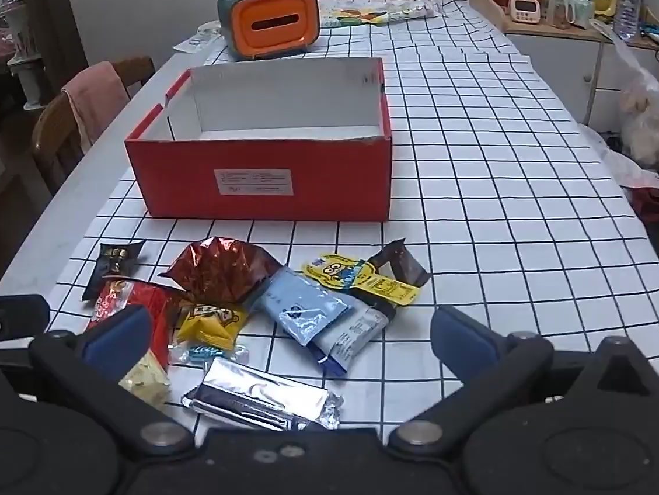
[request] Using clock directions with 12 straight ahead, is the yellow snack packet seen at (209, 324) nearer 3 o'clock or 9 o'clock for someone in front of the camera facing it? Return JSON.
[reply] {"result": "3 o'clock"}
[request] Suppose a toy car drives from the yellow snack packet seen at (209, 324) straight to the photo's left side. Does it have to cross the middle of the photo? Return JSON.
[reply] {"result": "no"}
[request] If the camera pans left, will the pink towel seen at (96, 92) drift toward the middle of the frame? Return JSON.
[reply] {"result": "yes"}
